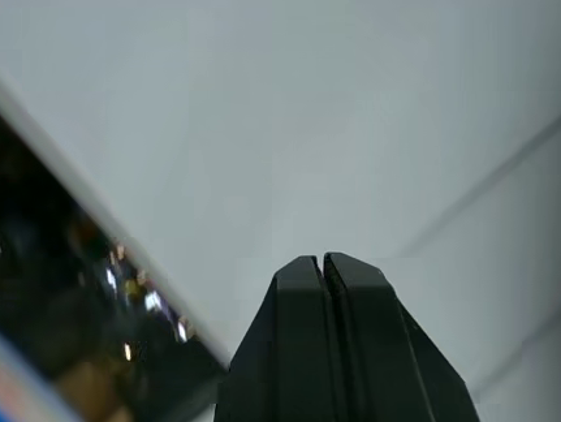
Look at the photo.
Of the spot at pixel 362,280 and the spot at pixel 503,81, which lies nearer to the camera? Answer in JSON. -> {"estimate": "spot at pixel 362,280"}
Tell me if the spot at pixel 326,393 is beyond 6 inches from the camera. Answer in JSON. -> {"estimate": false}
how far past the spot at pixel 362,345 is the spot at pixel 505,56, depth-wise
(Unit: inches) Answer in JSON. -> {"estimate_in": 31.5}
